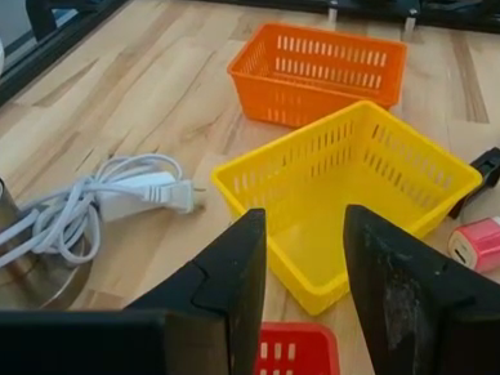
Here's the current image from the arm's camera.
<question>Would you need to slide right to line up with the yellow tray at pixel (355, 160)? Reply YES or NO.</question>
<answer>YES</answer>
<question>Report the depth value at the yellow tray at pixel (355, 160).</question>
<answer>14.3 inches</answer>
